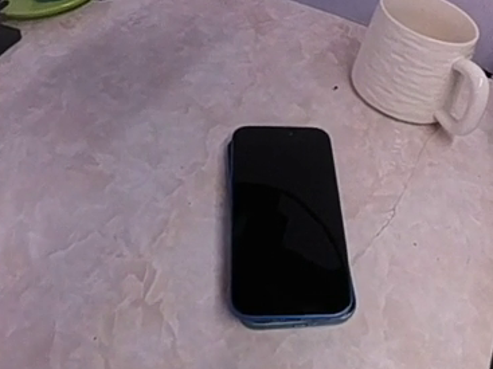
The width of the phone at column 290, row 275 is 7.0 centimetres.
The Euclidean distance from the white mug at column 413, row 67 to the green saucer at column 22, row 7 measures 41.7 centimetres.
